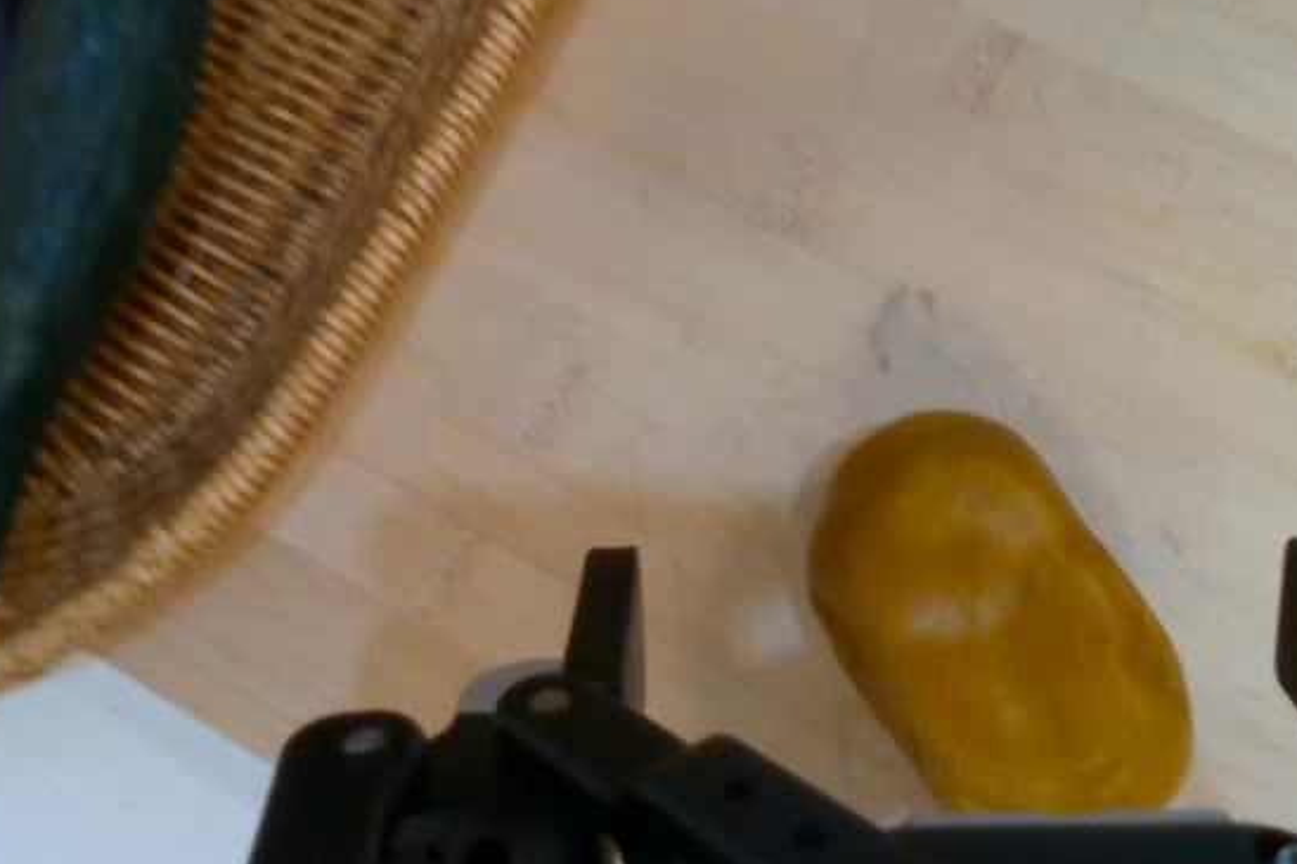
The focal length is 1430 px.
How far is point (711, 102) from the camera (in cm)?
35.8
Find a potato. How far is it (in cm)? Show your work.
Pixel: (997, 614)
Edges: (878, 716), (1109, 554)
Apparent size = sqrt((1109 - 878)^2 + (716 - 554)^2) = 282 px
Actual size ≈ 5.7 cm
Distance = focal length * actual size / apparent size = 1430 * 5.7 / 282 = 28.9 cm
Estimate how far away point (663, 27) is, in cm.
36.2
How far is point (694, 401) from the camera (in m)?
0.348
